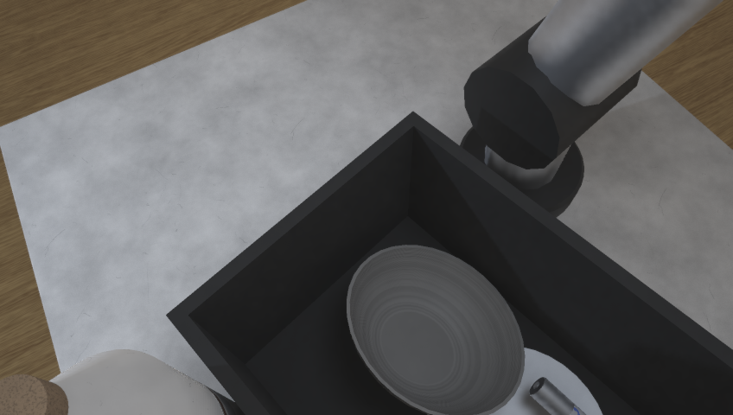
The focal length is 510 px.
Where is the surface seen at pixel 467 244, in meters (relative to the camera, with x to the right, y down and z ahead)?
(0.102, 0.037, 0.521)

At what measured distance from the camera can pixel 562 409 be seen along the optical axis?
0.445m

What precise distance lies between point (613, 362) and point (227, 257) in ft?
1.319

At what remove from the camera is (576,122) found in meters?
0.430

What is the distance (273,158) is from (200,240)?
13.4 centimetres

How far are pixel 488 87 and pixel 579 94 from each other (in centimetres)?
7.7

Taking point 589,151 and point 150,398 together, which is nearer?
point 150,398

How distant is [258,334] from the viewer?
49.1 cm

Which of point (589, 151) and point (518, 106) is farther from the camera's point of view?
point (589, 151)

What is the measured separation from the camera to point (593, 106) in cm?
43.6

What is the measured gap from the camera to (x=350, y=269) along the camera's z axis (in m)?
0.562

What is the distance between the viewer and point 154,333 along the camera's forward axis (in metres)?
0.540

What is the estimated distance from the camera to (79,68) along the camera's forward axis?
1.903 m

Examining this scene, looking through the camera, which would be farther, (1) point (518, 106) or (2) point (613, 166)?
(2) point (613, 166)

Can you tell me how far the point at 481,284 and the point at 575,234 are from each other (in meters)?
0.144

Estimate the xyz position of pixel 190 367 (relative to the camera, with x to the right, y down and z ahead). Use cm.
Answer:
(-17.8, 16.2, 52.1)

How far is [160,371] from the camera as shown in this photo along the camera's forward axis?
285 millimetres
